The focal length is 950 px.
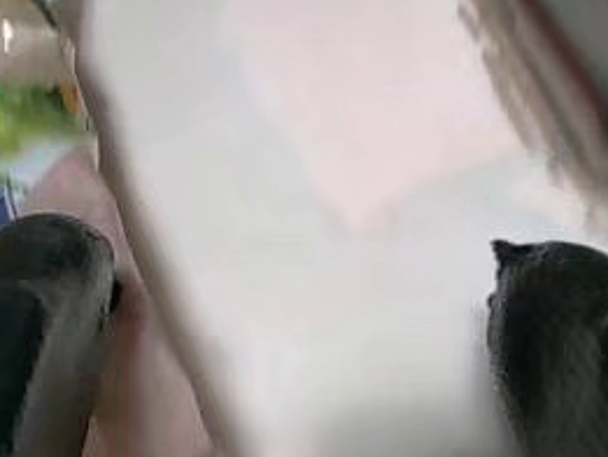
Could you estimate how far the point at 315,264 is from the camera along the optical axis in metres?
0.132

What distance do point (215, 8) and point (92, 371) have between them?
0.120 metres

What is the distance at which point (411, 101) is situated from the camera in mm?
156

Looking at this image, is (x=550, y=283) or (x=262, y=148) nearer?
(x=550, y=283)

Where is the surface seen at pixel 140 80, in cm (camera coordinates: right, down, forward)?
(-3.4, -3.0, 18.6)

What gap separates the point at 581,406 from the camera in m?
0.085

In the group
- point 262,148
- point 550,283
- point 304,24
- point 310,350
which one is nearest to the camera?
point 550,283

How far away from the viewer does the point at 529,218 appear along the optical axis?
12.8cm

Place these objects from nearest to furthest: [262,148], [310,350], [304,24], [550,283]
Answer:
[550,283] < [310,350] < [262,148] < [304,24]

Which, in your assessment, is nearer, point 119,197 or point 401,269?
point 401,269

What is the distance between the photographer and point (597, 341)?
0.271 feet

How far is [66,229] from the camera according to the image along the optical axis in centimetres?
10.7

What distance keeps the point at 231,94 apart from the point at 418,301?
69 millimetres

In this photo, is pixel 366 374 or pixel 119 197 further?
pixel 119 197

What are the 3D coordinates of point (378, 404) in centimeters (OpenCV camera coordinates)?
(0.8, 2.0, 11.1)

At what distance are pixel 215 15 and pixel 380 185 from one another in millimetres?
79

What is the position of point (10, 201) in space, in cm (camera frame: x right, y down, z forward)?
(-4.3, -0.4, 13.1)

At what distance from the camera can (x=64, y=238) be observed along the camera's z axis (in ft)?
0.339

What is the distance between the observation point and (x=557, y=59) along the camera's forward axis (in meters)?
0.138

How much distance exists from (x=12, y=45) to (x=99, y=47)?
4.0cm

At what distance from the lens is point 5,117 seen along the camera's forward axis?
0.146 metres

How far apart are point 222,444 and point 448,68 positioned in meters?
0.080

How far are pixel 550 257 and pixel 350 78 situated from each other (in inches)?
2.80
